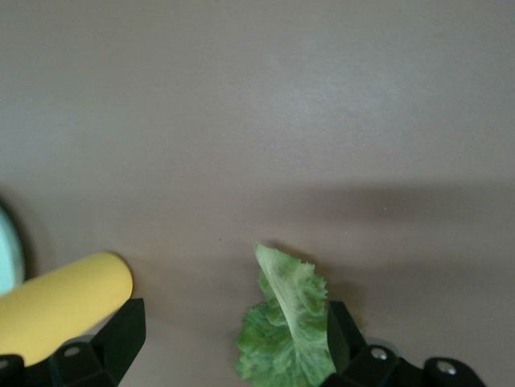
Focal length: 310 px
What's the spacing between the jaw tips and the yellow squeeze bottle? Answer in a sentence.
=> The gap from the gripper tips to the yellow squeeze bottle is around 180 millimetres.
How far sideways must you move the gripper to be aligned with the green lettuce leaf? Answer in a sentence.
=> To be in line with the green lettuce leaf, the fingertips should slide 32 millimetres right.
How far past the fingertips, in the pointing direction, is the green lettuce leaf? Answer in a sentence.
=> The fingertips would draw level with the green lettuce leaf after a forward move of 99 millimetres.
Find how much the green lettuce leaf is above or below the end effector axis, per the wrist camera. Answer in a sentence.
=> In the eye-in-hand camera, the up/down gap between the gripper's aim and the green lettuce leaf is 81 millimetres down.
